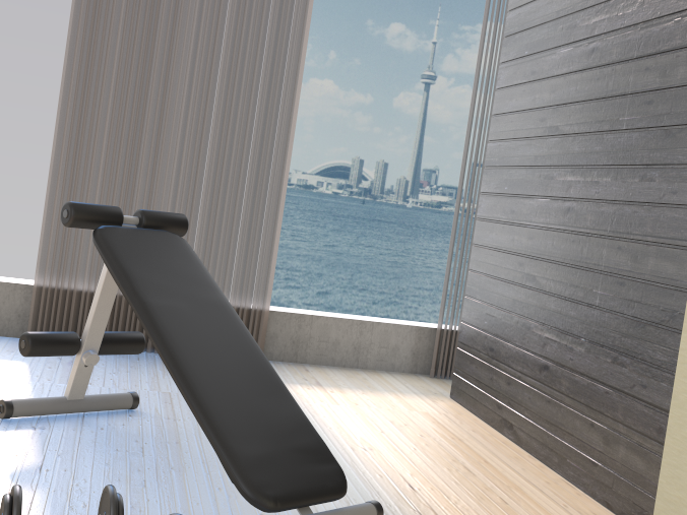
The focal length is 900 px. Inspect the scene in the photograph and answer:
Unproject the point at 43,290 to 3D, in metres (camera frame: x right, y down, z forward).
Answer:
(-1.41, 0.15, 4.37)

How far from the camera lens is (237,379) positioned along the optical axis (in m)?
2.59

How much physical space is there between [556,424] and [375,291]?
103 feet

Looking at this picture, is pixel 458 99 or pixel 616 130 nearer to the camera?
pixel 616 130

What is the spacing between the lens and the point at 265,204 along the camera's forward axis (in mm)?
4616

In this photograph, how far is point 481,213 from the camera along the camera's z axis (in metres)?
4.29

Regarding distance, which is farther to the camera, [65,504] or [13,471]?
[13,471]

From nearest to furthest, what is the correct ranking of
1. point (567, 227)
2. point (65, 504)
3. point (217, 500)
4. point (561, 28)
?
point (65, 504)
point (217, 500)
point (567, 227)
point (561, 28)

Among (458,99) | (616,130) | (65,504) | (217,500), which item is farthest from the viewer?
(458,99)

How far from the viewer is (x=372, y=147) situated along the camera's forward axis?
3460cm

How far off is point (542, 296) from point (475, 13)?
31.5 meters

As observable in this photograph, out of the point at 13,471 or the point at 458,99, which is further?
the point at 458,99

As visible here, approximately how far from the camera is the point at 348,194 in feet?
115

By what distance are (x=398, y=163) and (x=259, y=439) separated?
32.2 m

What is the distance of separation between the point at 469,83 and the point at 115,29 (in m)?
30.2

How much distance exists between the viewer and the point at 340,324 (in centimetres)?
480

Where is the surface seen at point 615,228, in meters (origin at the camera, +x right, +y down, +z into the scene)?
(0.95, -0.10, 3.08)

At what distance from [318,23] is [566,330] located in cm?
3321

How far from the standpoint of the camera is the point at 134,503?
8.04 ft

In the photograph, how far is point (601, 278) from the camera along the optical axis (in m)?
3.13

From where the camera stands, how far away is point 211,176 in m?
4.50

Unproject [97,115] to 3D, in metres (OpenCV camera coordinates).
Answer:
(-1.17, -0.68, 4.38)

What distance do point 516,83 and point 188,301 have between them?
6.64 feet
